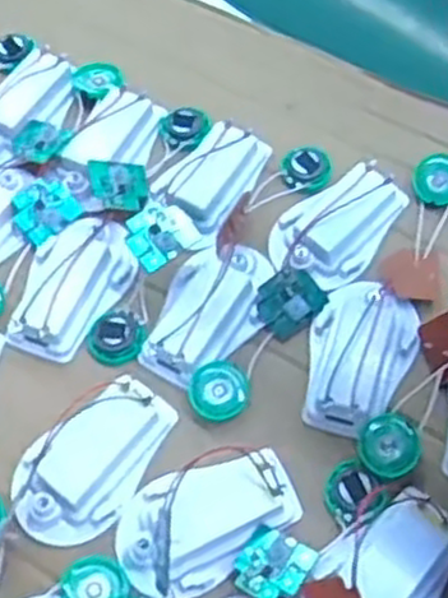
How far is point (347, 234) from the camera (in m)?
0.478
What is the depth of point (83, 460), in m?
0.412
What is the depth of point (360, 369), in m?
0.438
